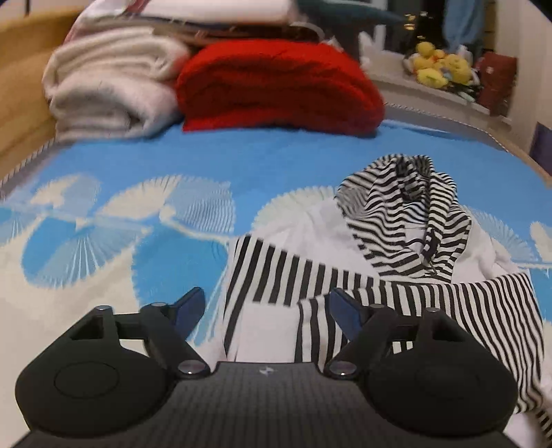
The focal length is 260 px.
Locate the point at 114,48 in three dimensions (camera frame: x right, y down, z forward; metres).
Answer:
(-0.482, -0.567, 0.532)

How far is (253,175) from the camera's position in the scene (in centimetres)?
48.3

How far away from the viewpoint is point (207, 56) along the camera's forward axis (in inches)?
21.28

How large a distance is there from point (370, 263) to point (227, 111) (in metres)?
0.559

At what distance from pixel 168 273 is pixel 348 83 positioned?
0.590 metres

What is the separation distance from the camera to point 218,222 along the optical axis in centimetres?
37.4

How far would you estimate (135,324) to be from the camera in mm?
80

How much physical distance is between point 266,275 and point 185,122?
59.4 centimetres

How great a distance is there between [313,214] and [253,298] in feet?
0.500

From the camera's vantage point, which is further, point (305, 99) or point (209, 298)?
point (305, 99)

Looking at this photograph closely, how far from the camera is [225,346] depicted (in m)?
0.219

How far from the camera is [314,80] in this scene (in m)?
0.542

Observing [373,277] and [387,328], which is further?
[373,277]

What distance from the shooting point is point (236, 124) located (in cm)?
66.3

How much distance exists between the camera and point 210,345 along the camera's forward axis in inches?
8.74

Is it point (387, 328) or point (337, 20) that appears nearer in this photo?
point (387, 328)

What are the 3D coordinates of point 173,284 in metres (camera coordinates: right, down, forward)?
(-0.115, 0.065, 0.289)

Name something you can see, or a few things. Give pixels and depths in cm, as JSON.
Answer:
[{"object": "red blanket", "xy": [276, 86], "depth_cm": 56.9}]
